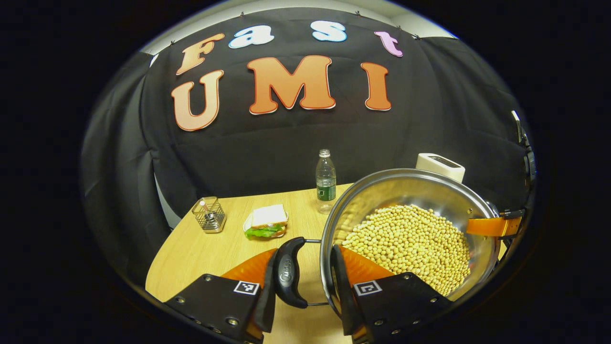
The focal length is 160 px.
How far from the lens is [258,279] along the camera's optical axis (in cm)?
7.4

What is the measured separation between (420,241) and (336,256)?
5.58 inches

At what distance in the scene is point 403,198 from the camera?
0.679 feet

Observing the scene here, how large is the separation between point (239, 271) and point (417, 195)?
266 mm

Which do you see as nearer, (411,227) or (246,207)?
(411,227)

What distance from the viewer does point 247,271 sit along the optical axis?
0.082m

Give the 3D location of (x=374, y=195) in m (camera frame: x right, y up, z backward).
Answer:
(0.095, -0.034, -0.191)

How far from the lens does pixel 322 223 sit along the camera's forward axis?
0.254m

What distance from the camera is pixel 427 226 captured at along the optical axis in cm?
16.3

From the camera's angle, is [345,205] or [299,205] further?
[299,205]

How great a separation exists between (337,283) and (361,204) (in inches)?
4.93

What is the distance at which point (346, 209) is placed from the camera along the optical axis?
0.530 feet

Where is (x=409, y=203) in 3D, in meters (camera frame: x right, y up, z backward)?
(0.176, -0.057, -0.207)

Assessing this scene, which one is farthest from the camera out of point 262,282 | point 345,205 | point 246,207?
point 246,207

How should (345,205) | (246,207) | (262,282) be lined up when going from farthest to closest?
(246,207), (345,205), (262,282)

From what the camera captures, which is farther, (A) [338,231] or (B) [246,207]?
(B) [246,207]

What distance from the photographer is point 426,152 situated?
482 millimetres

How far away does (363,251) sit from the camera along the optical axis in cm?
14.7

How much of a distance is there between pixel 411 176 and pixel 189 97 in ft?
2.425

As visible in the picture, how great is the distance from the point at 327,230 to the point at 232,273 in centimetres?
9.0

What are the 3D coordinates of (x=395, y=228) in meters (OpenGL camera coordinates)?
(0.126, -0.087, -0.172)

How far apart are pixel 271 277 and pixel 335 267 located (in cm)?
5.0

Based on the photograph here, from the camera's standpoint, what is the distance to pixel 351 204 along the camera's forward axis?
168 millimetres
